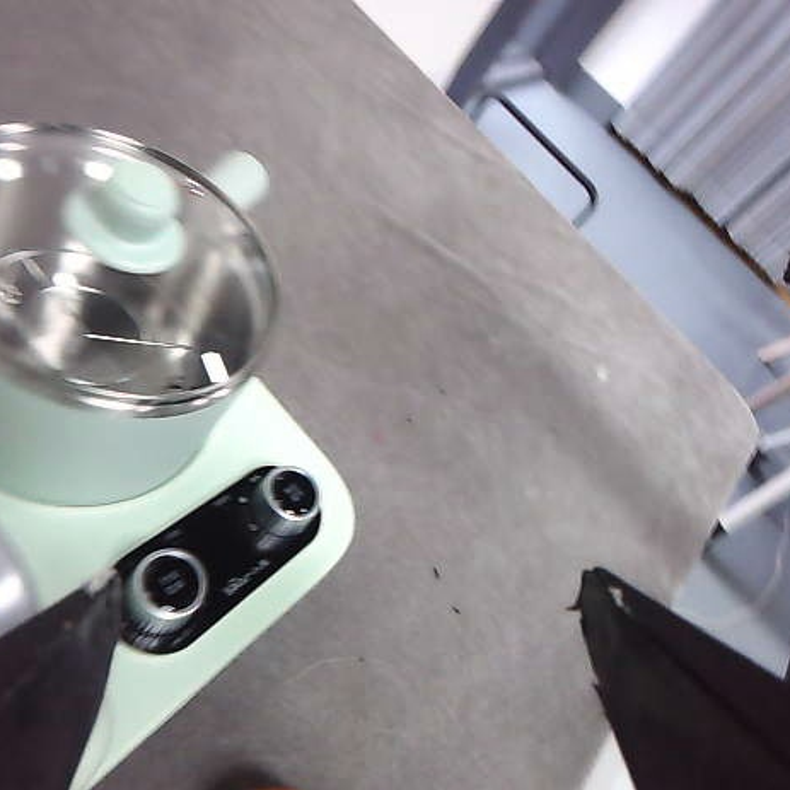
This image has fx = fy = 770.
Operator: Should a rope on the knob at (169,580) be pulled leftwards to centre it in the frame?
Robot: no
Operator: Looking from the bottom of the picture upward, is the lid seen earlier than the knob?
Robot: no
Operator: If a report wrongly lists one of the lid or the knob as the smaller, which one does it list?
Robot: the lid
